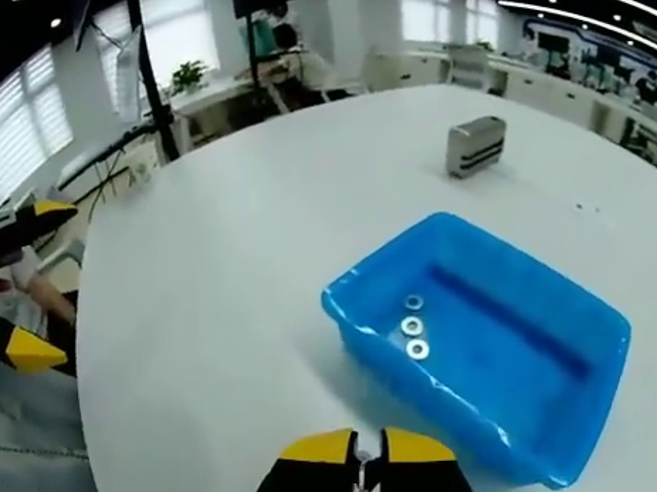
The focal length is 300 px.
The range from the camera to pixel (423,189) is 347 millimetres.
Looking at pixel (417,46) and pixel (183,104), what sits nearer the lens is pixel (183,104).
From pixel (183,104) to pixel (305,223) it is 2013 millimetres.
